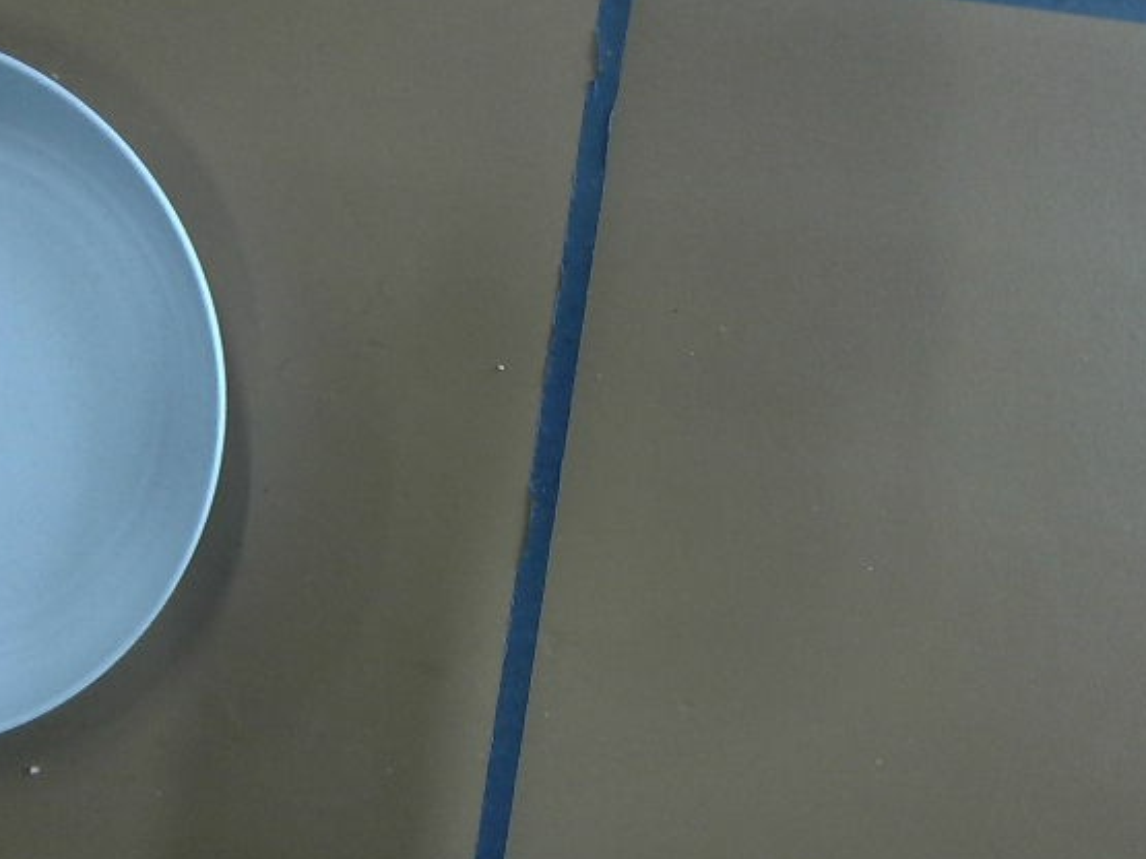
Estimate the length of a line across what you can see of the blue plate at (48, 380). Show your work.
Actual size: about 19.7 cm
Opposite edges: (46, 79), (46, 709)
Size in the image = 709 - 79 = 630 px
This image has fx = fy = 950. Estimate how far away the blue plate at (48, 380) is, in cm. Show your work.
Distance = focal length * actual size / size in the image = 950 * 19.7 / 630 = 29.7 cm
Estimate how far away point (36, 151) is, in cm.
30.9
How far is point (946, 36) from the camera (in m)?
0.30
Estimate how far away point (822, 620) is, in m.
0.32
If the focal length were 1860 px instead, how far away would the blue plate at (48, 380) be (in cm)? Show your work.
Distance = focal length * actual size / size in the image = 1860 * 19.7 / 630 = 58.2 cm
